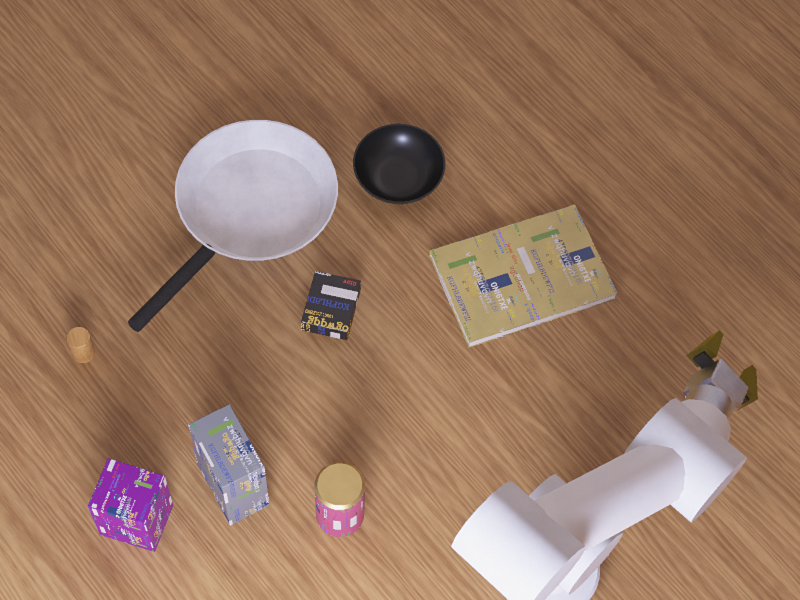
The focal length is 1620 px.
| depth reading for the pan @ x=248, y=198 | 2.4m |
| estimated depth of the box @ x=131, y=504 | 2.1m |
| the box @ x=131, y=504 distance from the pan @ x=248, y=198 | 0.5m |
| relative depth the point at x=583, y=299 wrt the point at x=717, y=474 | 0.4m |
| depth at the point at x=221, y=90 | 2.5m |
| the cylinder @ x=80, y=344 depth estimate | 2.3m |
| the point at x=721, y=200 z distance from camera | 2.4m |
| line length the cylinder @ x=80, y=344 to the point at x=661, y=363 | 0.8m |
